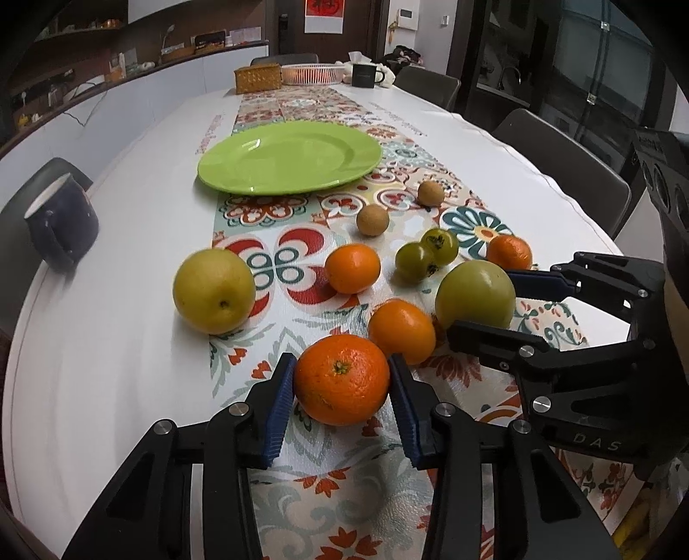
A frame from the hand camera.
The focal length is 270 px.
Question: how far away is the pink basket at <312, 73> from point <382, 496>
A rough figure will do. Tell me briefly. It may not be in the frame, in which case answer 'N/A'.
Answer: Straight-line distance, point <382, 496> to the pink basket at <312, 73>: 1069 millimetres.

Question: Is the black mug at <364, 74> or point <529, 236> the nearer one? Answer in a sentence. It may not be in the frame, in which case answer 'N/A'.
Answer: Of the black mug at <364, 74> and point <529, 236>, the lower depth value goes to point <529, 236>.

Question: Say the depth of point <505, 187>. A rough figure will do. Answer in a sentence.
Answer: The distance between the camera and point <505, 187> comes out to 309 millimetres.

